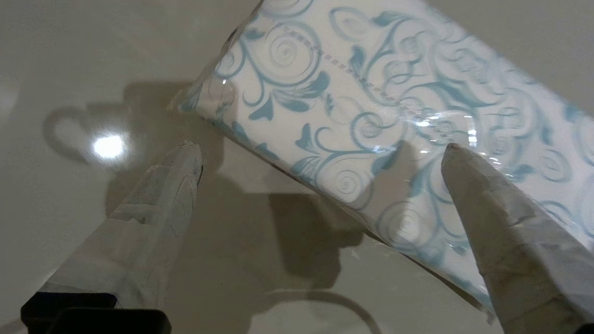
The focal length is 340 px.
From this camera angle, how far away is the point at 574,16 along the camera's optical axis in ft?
0.71

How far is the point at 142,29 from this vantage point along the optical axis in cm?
18.0

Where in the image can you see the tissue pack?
(405,110)

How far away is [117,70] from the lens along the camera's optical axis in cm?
17.8

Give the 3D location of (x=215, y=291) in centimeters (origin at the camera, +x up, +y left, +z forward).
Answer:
(-6.8, 4.4, 18.2)

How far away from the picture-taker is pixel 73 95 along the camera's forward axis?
0.574 feet

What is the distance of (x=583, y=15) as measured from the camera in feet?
0.72

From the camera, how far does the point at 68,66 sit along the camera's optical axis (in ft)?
0.58

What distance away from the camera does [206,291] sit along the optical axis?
7.16 inches

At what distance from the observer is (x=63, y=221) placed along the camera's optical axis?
0.568 feet
